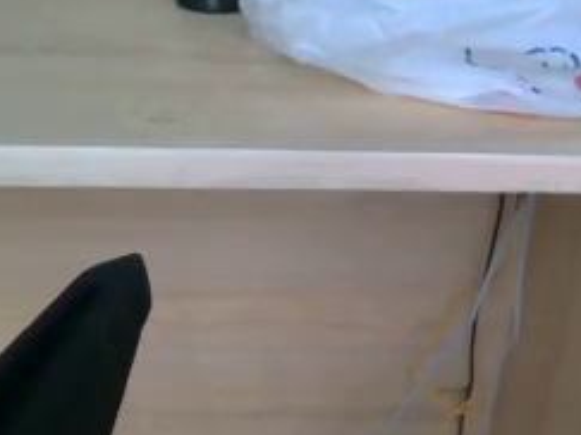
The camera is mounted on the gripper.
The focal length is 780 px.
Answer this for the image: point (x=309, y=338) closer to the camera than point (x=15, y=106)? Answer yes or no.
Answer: no
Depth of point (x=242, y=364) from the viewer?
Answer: It's 1013 millimetres away.
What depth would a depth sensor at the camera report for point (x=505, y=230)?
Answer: Its depth is about 869 millimetres.
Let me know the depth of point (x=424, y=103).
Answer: Depth: 384 millimetres.
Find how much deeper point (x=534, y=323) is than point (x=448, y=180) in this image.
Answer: Roughly 513 millimetres.
